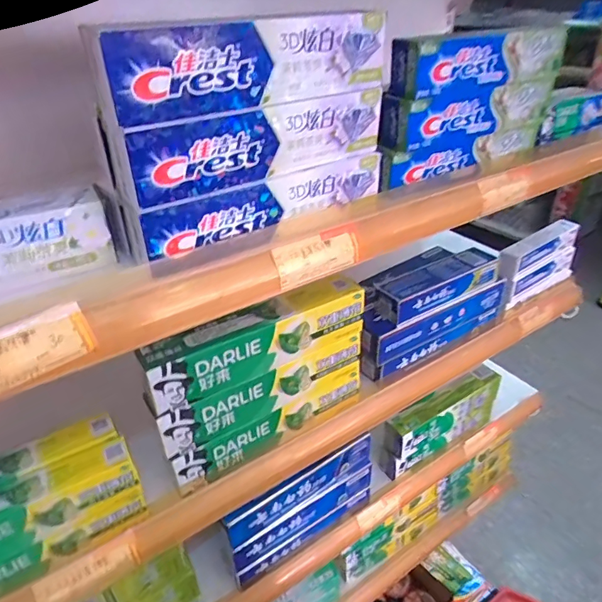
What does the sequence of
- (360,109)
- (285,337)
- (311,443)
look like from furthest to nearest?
(311,443), (285,337), (360,109)

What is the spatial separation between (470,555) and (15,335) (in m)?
1.574

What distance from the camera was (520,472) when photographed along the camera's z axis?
1.797 meters

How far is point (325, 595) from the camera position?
79.5 cm

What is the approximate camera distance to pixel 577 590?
4.518 feet

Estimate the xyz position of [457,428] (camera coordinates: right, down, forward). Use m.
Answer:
(0.271, 0.221, 0.804)

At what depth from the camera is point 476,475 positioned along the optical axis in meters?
0.969

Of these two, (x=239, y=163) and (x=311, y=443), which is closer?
(x=239, y=163)

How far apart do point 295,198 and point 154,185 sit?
0.398 feet

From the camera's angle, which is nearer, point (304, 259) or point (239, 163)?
point (239, 163)

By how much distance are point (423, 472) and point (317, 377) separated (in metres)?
0.391

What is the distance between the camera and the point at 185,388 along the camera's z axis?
41.9 cm

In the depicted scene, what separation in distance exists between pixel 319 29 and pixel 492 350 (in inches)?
23.79

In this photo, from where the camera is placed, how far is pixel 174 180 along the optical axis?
1.087 feet

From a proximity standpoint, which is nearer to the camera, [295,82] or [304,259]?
[295,82]

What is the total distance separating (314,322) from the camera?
46.9cm

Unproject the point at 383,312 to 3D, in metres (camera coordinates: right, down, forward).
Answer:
(0.103, 0.014, 0.575)

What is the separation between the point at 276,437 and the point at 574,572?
1.487m

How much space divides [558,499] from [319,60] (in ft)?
6.090

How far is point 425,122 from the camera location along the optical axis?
44.5 cm

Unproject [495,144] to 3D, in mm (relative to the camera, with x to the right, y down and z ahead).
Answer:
(213, -172, 508)

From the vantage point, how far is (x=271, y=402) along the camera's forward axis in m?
0.490

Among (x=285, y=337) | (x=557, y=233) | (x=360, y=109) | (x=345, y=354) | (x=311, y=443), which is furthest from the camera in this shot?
(x=557, y=233)
